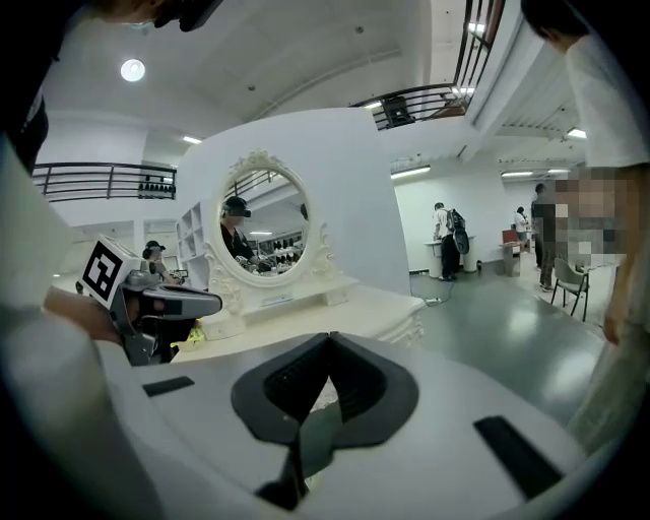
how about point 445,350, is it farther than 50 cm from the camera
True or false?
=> true
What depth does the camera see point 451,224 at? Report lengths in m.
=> 2.332 m
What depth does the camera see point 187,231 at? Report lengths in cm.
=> 167.5 cm
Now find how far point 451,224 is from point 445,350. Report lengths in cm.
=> 225.9 cm
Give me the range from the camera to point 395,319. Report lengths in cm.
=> 47.9 cm
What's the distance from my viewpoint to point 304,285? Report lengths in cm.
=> 76.1 cm
